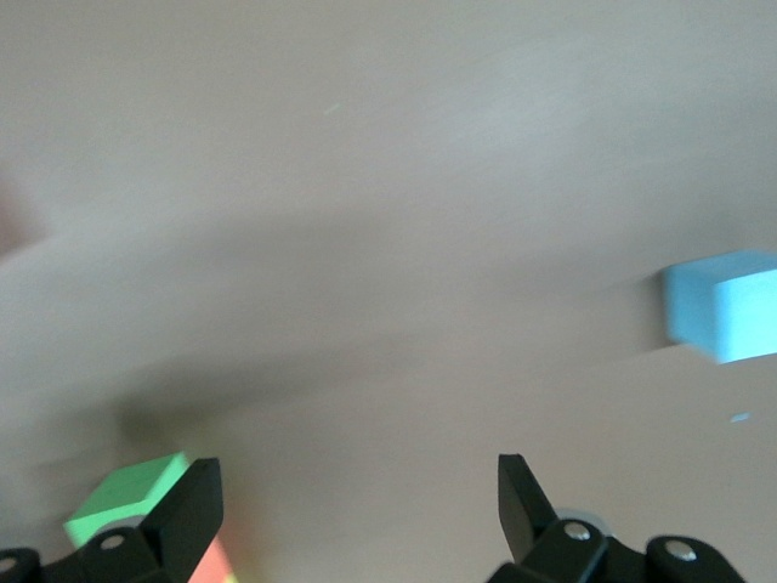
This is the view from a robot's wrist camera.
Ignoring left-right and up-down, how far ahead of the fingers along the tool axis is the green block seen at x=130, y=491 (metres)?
Close to 0.169 m.

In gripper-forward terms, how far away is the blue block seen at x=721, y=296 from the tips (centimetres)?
14.9 cm or so.

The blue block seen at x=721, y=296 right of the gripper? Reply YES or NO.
YES

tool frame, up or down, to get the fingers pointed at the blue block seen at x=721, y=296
Shift up.

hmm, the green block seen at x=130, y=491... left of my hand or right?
Left, I think.

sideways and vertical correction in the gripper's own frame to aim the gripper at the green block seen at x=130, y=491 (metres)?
You'd move 0.180 m left and 0.106 m down.

